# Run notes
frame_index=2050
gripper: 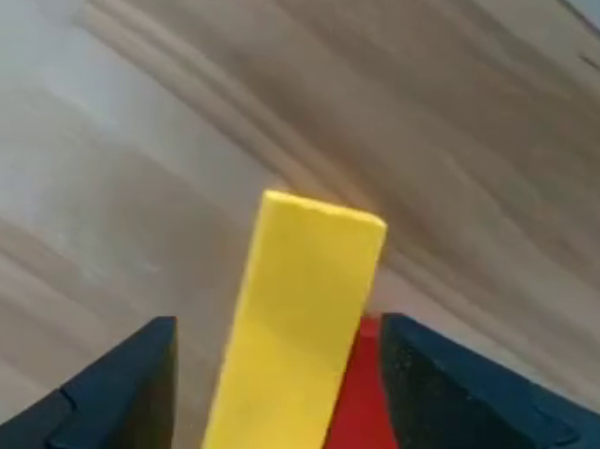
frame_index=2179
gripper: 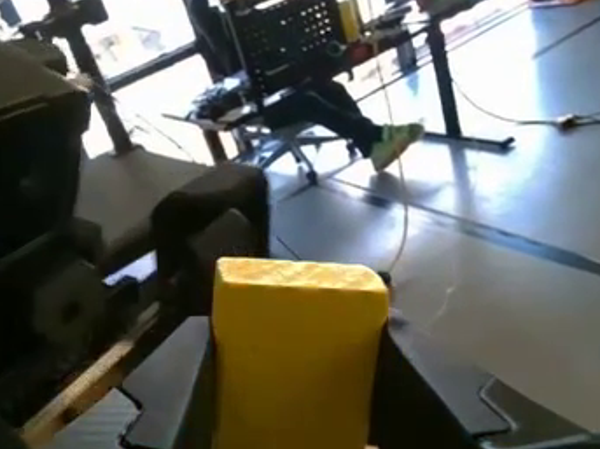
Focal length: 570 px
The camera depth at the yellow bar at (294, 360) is 98 millimeters.
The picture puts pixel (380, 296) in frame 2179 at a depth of 99 millimeters.
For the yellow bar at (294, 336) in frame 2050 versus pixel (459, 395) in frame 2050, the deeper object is the yellow bar at (294, 336) in frame 2050.
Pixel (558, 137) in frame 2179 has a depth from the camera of 3128 millimeters.
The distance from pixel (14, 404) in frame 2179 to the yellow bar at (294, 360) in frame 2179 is 80 millimeters.
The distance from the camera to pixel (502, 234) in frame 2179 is 2481 millimeters.
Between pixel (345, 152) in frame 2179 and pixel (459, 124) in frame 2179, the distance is 698 millimeters.
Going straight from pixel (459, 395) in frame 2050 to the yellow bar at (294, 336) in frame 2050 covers 70 millimeters.
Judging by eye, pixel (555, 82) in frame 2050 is 153 millimeters from the camera.
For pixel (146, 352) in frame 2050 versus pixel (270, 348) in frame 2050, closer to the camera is pixel (146, 352) in frame 2050.
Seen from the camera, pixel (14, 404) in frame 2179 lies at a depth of 131 millimeters.
